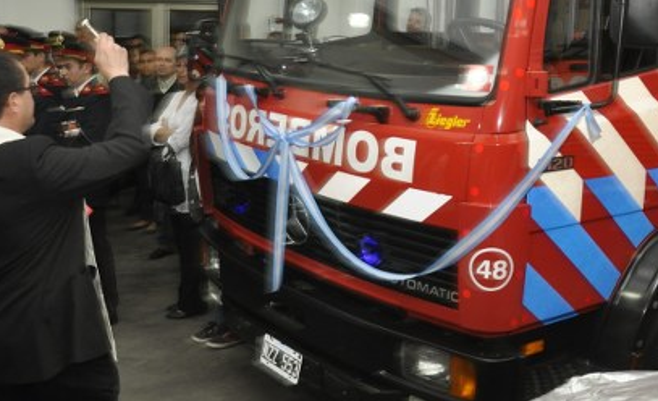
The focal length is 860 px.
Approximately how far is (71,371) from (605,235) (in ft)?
6.22

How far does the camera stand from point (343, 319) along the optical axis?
3.25 metres

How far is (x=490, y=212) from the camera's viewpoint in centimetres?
276

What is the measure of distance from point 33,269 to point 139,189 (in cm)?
576

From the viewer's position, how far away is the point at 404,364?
3114mm

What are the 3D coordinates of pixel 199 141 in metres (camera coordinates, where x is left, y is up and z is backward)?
(0.63, 0.29, -4.23)

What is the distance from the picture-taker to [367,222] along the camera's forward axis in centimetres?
313

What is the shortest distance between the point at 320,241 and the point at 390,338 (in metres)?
0.49

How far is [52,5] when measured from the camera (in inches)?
411

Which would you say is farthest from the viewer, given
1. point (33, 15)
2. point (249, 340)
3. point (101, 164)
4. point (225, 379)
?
point (33, 15)

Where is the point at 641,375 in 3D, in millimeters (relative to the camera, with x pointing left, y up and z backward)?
(-831, -467, -2291)

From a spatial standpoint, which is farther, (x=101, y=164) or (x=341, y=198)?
(x=341, y=198)

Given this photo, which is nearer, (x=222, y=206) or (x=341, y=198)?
(x=341, y=198)

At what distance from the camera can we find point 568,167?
2948mm

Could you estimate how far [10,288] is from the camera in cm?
264

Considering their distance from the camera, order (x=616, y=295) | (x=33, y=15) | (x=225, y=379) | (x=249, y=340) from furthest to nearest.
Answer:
(x=33, y=15), (x=225, y=379), (x=249, y=340), (x=616, y=295)

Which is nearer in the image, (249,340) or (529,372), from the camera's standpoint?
(529,372)

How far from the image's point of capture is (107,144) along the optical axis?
2694mm

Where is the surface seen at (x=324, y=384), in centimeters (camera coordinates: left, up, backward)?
(2, -71, -337)

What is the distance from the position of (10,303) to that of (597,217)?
199 cm

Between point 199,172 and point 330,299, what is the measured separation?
1.26 m

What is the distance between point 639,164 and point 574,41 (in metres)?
0.57

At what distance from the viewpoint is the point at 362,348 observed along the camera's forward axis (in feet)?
10.5
